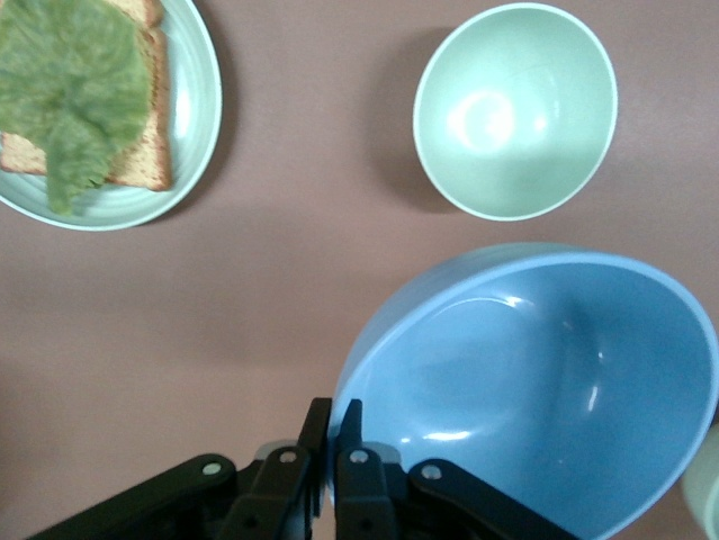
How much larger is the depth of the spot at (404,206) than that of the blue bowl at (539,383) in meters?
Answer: approx. 0.168 metres
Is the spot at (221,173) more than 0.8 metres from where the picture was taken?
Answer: no
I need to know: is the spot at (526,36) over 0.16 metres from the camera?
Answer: yes
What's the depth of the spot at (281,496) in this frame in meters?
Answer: approx. 0.094 metres
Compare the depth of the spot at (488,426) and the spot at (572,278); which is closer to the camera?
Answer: the spot at (572,278)
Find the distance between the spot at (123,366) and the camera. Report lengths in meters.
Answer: approx. 0.381 metres
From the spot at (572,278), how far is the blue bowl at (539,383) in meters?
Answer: approx. 0.054 metres
